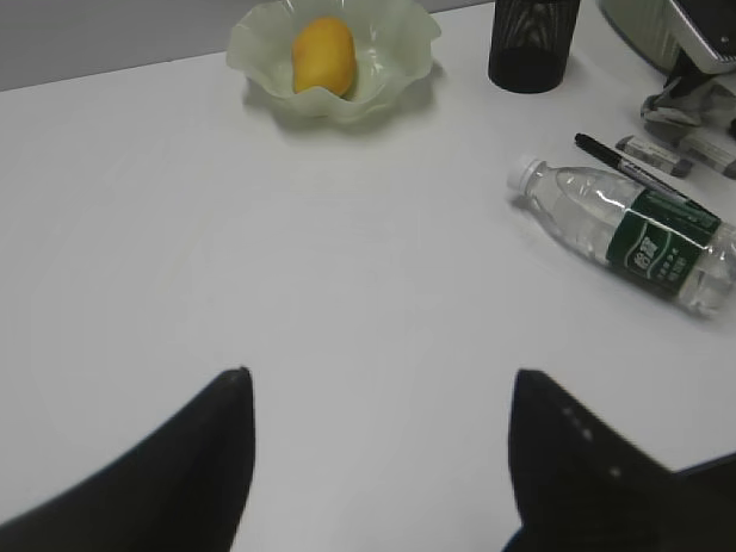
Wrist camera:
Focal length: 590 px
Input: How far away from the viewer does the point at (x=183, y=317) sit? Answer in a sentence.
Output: The depth of the point at (x=183, y=317) is 43.5 cm.
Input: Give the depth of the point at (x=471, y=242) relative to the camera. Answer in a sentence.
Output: Along the camera's viewing axis, the point at (x=471, y=242) is 46.9 cm out.
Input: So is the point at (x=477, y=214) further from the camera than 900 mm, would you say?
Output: No.
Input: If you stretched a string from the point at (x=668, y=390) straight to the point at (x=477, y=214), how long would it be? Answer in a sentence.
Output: The 3D distance between the point at (x=668, y=390) and the point at (x=477, y=214) comes to 19.2 cm.
